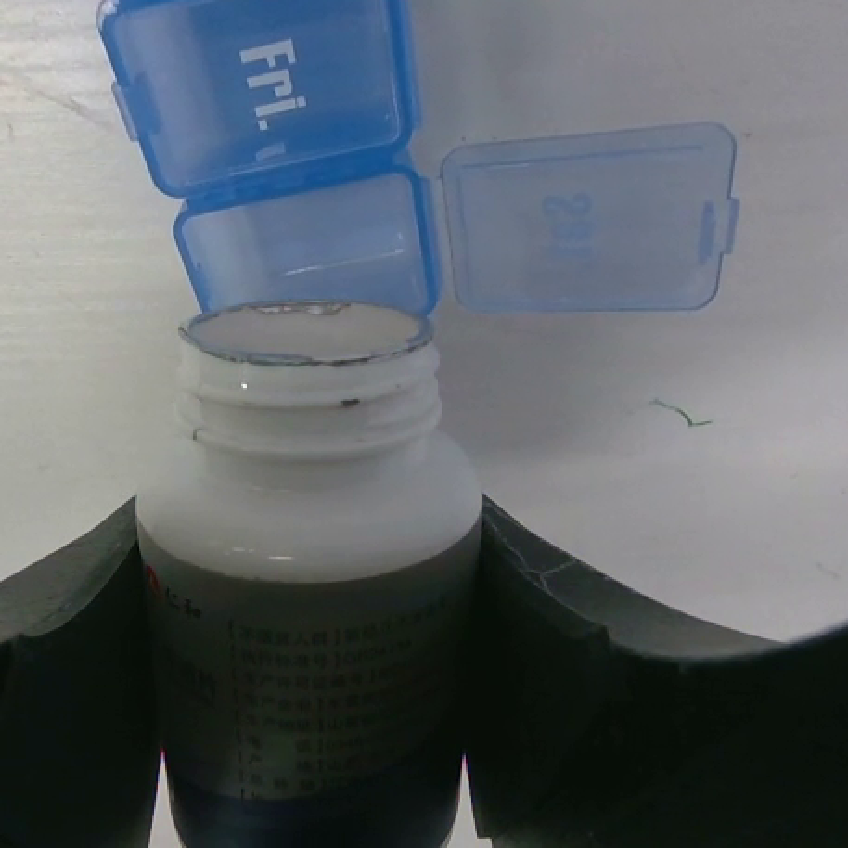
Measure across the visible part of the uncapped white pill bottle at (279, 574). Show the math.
Real size ~ 4.5 cm
Opposite edges: (145, 574), (474, 574)
Size in pixels = 474 - 145 = 329 px
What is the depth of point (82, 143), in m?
0.12
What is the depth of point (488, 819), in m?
0.10
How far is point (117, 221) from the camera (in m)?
0.13
